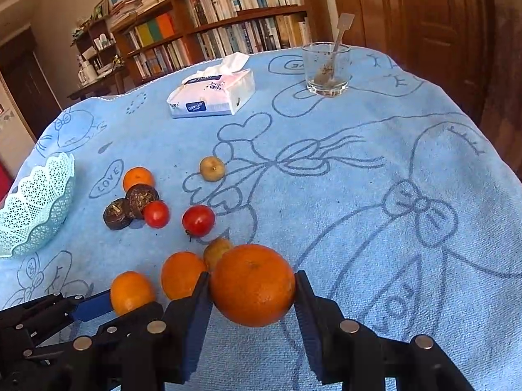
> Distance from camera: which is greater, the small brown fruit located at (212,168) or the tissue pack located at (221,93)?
tissue pack
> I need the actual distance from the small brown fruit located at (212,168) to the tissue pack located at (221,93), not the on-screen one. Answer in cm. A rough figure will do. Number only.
15
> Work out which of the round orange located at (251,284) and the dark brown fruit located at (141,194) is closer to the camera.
round orange
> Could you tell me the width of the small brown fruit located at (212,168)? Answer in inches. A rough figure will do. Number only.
1
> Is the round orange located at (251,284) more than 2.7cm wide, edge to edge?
yes
